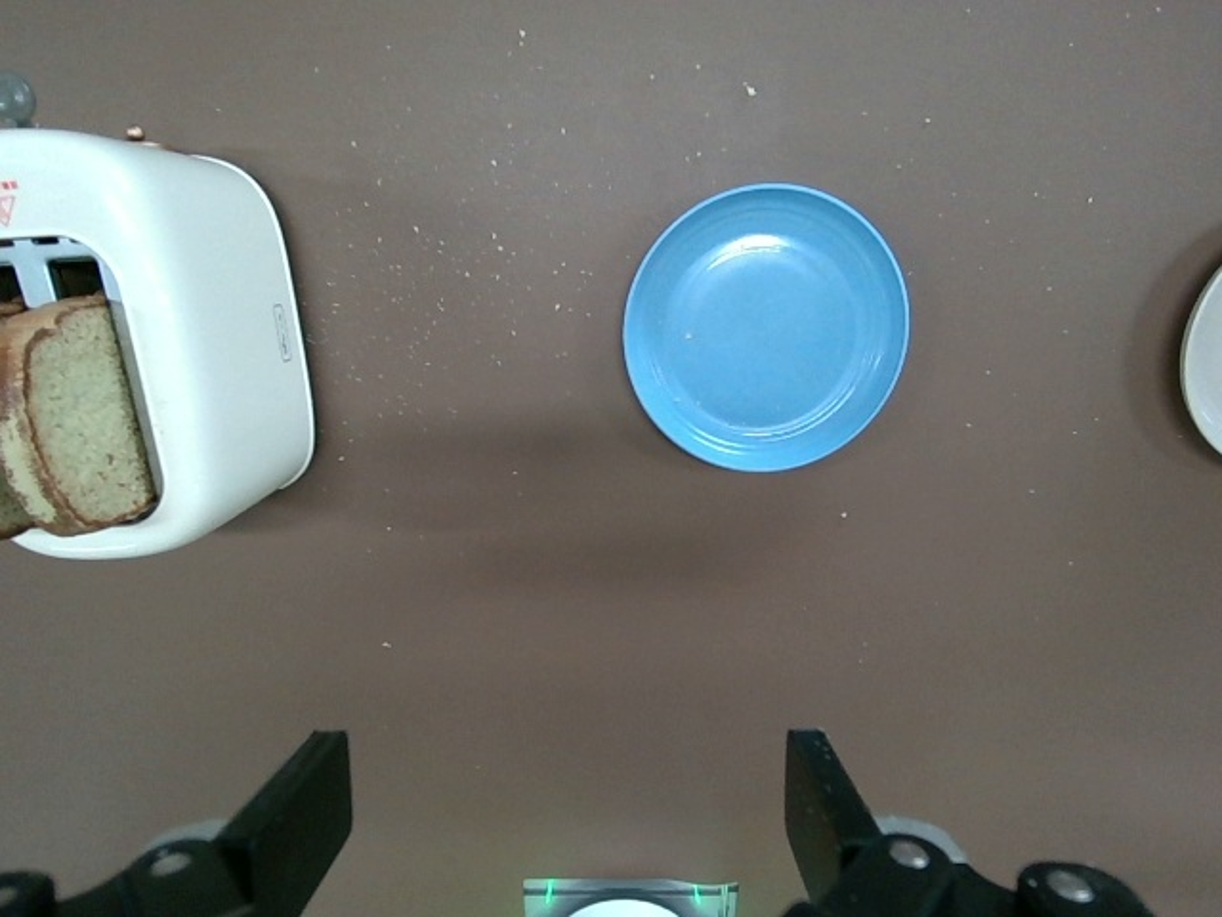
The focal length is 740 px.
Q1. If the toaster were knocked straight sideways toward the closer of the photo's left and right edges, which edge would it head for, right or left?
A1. left

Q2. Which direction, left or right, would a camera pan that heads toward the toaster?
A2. left

